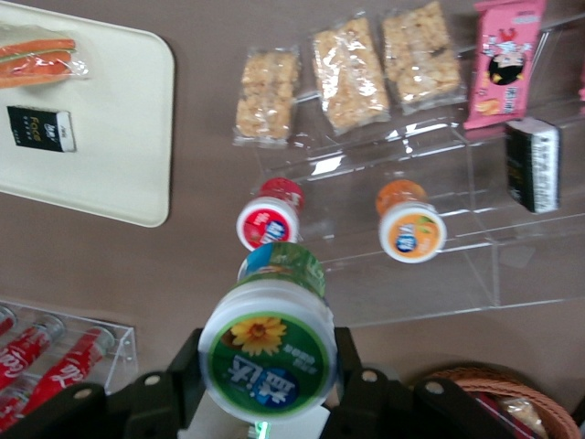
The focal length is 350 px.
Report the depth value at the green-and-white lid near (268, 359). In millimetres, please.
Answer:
129 millimetres
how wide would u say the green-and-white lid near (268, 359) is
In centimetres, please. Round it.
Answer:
5 centimetres
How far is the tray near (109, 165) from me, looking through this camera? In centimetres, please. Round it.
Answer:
51 centimetres
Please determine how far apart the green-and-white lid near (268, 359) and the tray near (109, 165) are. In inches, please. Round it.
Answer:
19 inches
